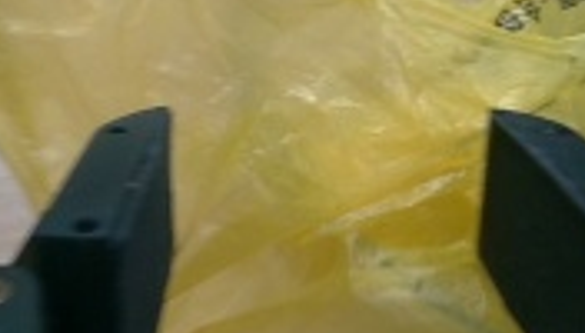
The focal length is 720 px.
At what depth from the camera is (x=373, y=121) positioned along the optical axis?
5.52 inches

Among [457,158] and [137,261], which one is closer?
[137,261]

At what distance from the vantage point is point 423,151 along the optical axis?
13.6 centimetres

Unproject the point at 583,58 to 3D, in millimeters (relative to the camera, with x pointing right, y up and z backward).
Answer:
(61, 23, -154)

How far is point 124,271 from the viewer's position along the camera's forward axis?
74mm

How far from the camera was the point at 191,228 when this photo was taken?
0.14m

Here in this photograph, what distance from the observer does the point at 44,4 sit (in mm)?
149

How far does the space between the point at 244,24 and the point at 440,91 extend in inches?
1.70

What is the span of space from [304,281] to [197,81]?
47 mm

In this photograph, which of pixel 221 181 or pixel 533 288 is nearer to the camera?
pixel 533 288

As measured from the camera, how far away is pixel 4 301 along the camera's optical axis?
6.7 centimetres

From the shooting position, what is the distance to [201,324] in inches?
5.69

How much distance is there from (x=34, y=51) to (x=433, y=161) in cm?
8.7

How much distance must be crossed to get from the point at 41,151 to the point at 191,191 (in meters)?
0.04

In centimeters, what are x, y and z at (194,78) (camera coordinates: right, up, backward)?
(-2.1, 1.9, -15.1)

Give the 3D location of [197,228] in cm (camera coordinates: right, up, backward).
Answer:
(-1.8, -1.1, -13.6)

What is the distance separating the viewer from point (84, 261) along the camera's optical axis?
72mm

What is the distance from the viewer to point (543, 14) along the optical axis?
0.17m

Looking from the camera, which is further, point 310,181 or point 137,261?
point 310,181
